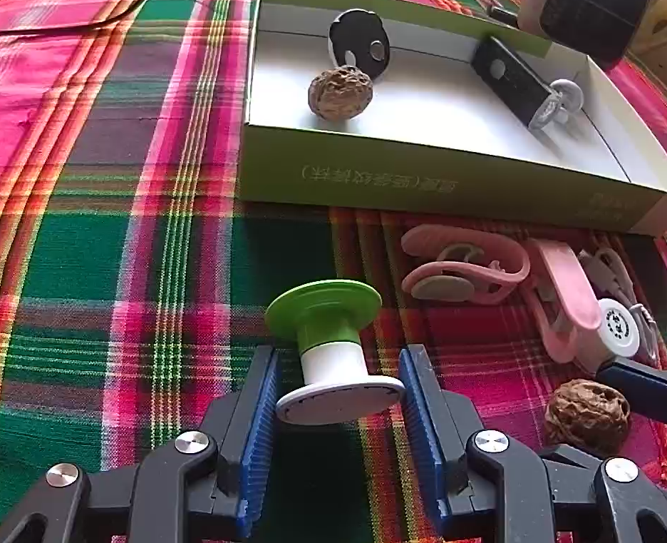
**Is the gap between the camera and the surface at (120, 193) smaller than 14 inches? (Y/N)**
Y.

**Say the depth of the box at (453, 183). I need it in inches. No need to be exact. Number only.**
6

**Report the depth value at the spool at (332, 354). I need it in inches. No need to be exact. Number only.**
4

